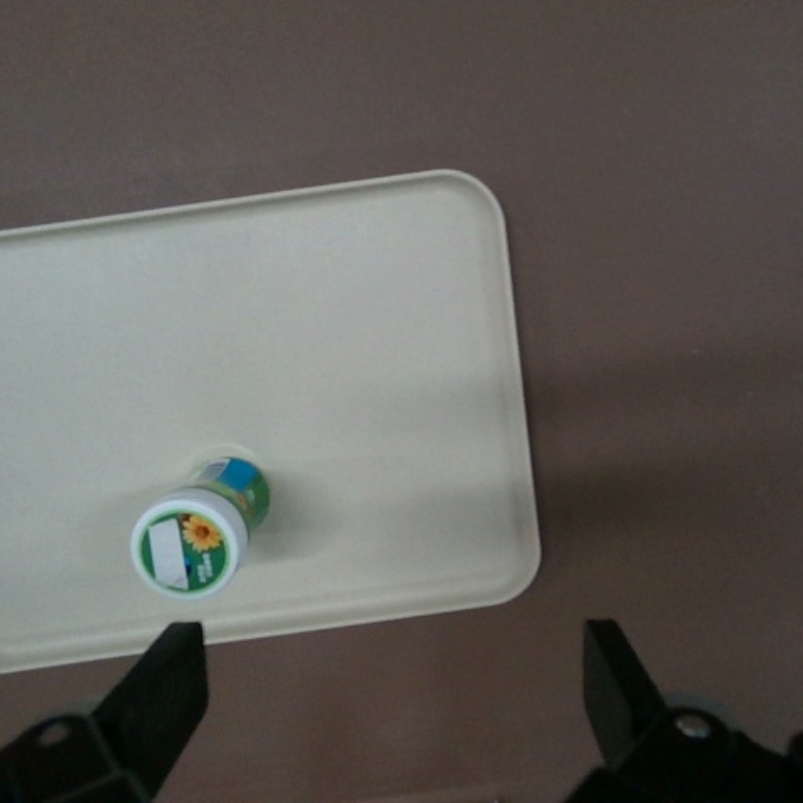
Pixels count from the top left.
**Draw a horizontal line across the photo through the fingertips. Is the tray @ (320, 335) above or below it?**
above

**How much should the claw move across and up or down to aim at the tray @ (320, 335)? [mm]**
61mm to the left, 63mm up

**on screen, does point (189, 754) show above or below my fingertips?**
below

